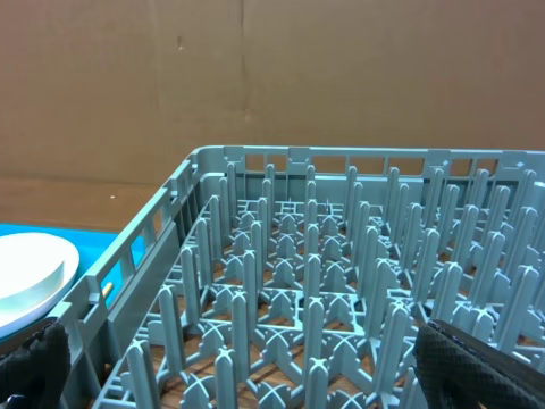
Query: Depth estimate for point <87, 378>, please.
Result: About 24.5 cm.
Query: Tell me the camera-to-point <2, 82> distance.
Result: About 62.4 cm.
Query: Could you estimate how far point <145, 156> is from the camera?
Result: About 64.0 cm.
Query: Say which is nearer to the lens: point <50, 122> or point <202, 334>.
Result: Point <202, 334>.
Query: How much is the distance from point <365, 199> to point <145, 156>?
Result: About 37.9 cm.
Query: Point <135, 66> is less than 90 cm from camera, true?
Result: Yes.
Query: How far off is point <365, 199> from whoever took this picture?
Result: About 53.6 cm.
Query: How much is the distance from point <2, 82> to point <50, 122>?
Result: About 10.9 cm.
